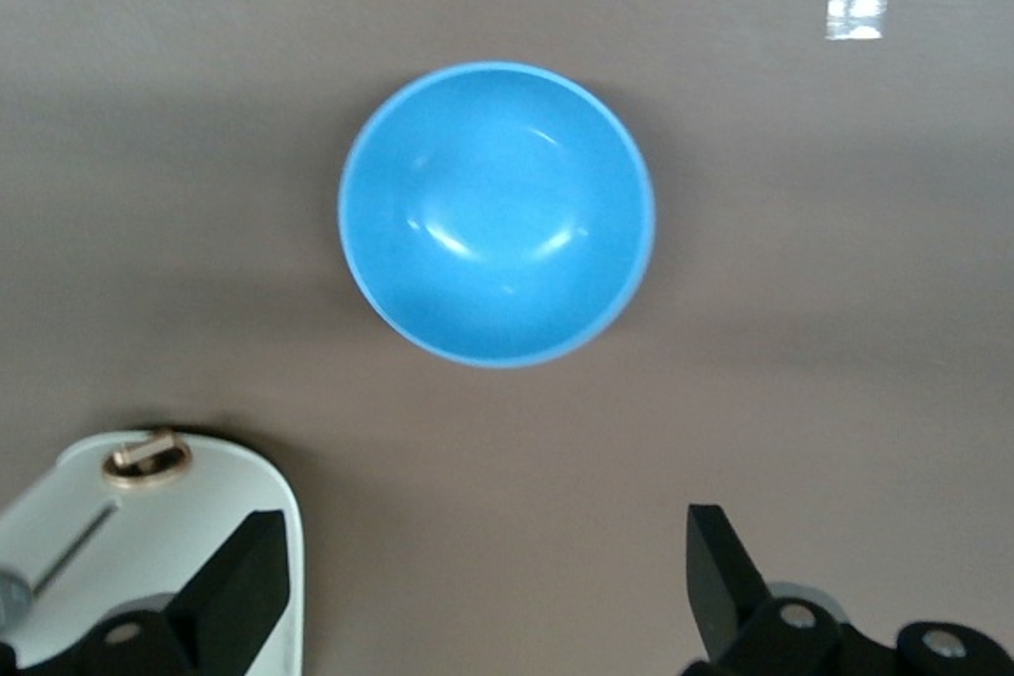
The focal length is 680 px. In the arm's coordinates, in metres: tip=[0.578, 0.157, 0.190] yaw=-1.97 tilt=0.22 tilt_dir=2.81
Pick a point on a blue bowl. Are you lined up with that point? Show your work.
Blue bowl: pixel (495, 211)
Spot straight below the gripper: (506, 281)
Error right in the picture ≈ -0.005 m
Error up in the picture ≈ 0.034 m
Picture right, in the arm's axes = (cos(yaw), sin(yaw)) = (cos(-1.97), sin(-1.97)) = (-0.389, -0.921)
Picture up, in the arm's axes = (-sin(yaw), cos(yaw)) = (0.921, -0.389)
Move = error right × picture right + error up × picture up = -0.005 × (-0.389, -0.921) + 0.034 × (0.921, -0.389) = (0.033, -0.009) m
Target = tip + move = (0.578, 0.157) + (0.033, -0.009) = (0.611, 0.148) m
Length of the move = √(0.033² + (-0.009)²) = 0.034 m
Lined up (within 0.02 m)? 0.034 ≥ 0.02, so no
